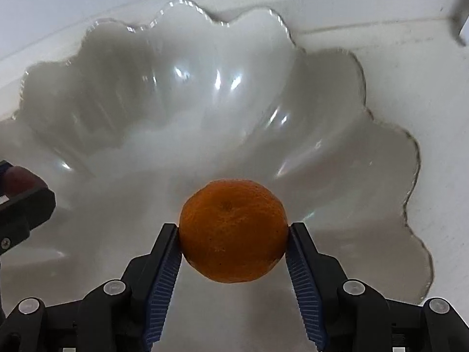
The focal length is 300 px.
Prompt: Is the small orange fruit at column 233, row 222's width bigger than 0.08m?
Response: no

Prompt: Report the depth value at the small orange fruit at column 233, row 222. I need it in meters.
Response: around 0.105m

